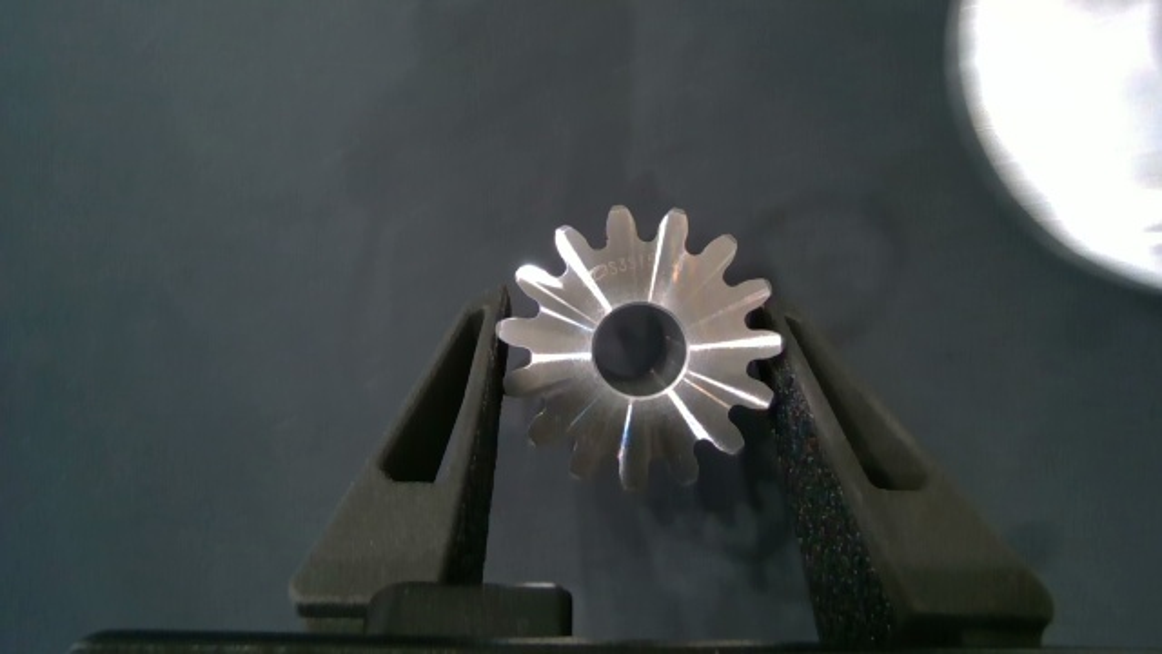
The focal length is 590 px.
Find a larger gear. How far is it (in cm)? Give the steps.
Position in the image: (659, 307)
Opposite edges: (627, 210), (653, 457)
Size in pixels = sqrt((653 - 627)**2 + (457 - 210)**2) = 248 px
Real size ~ 4.3 cm
Distance from the camera = focal length * real size / size in pixels = 590 * 4.3 / 248 = 10.2 cm
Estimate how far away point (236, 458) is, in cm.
18.6
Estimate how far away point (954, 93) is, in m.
0.163
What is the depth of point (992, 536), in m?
0.072
